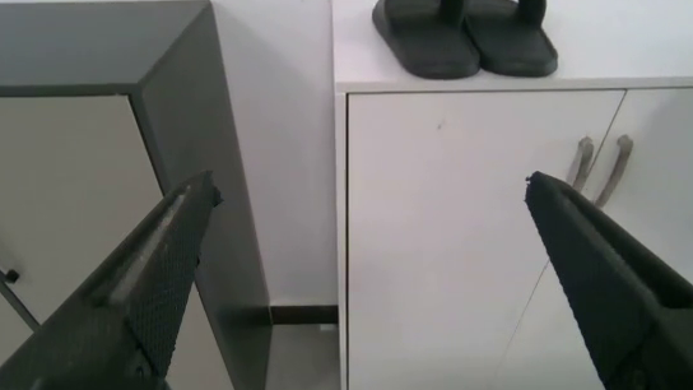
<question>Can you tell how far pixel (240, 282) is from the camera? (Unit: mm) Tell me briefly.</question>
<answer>Estimated at 593 mm.</answer>
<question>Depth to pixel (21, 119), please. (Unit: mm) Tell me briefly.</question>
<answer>Approximately 295 mm.</answer>
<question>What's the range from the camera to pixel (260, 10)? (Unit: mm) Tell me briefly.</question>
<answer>Looks like 482 mm.</answer>
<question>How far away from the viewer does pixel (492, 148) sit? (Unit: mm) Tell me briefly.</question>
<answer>About 336 mm from the camera.</answer>
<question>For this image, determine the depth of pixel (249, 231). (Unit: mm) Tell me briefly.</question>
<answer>651 mm or so.</answer>
